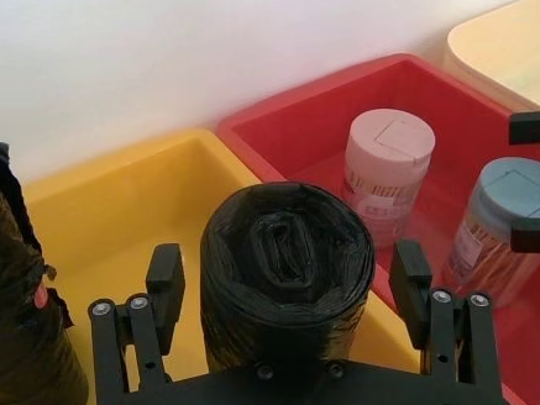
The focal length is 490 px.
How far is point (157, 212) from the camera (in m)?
0.315
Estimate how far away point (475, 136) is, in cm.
35.4
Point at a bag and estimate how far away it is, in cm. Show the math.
Pixel: (281, 252)
Endpoints: (200, 280), (373, 265)
Apparent size = √((373 - 200)² + (280 - 265)²) = 174 px
Real size ≈ 5.1 cm
Distance from the camera = focal length · real size / apparent size = 490 · 5.1 / 174 = 14.4 cm
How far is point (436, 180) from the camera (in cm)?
38.7
